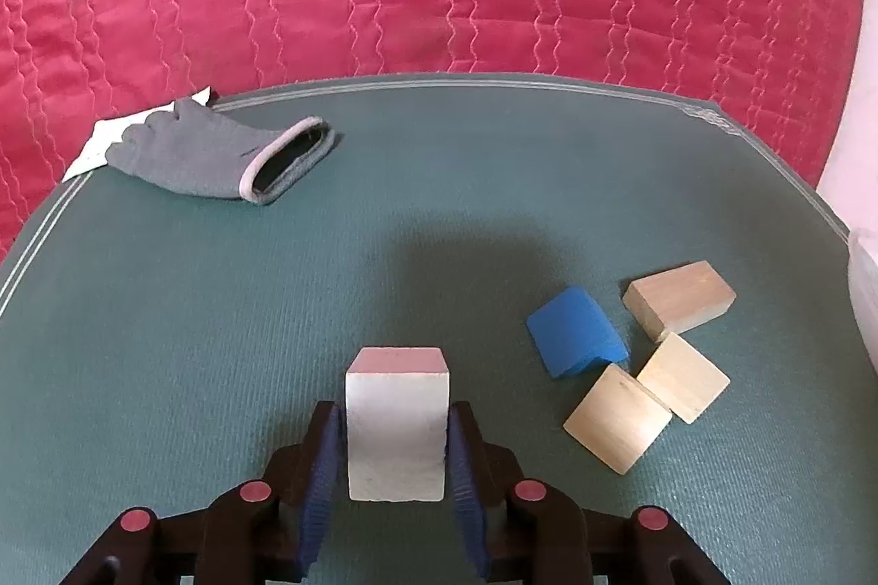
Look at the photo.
quick one: in the image, would the grey glove go down or up to get to the blue block at 574,335?
=> down
Suppose the blue block at 574,335 doesn't move. Would the grey glove have to travel farther from the camera or closer to the camera to reach it?
=> closer
Looking at the picture, would you say the grey glove is left or right of the long wooden block at 682,298?
=> left
To reach the grey glove, which is stationary, would the white block at 395,389 move closer to the camera or farther from the camera?
=> farther
Is the grey glove on the right-hand or left-hand side of the blue block at 574,335 in this picture?
=> left
Seen from the camera, does the long wooden block at 682,298 appear farther or closer than the grey glove?
=> closer
Look at the blue block at 574,335: is the white block at 395,389 to its left or its right in the photo?
=> left
To head to the long wooden block at 682,298, should the grey glove move down or up in the image?
=> down
